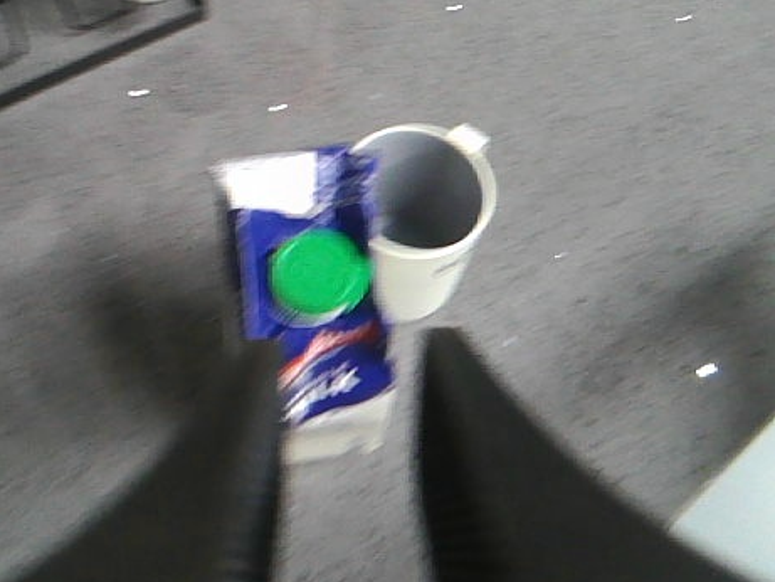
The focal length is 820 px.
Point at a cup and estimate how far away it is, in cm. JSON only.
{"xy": [434, 174], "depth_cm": 48.1}
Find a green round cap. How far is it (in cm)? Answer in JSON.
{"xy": [318, 271], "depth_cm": 30.7}
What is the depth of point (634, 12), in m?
0.64
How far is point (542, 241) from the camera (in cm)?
52.6
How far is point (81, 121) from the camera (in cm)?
56.1
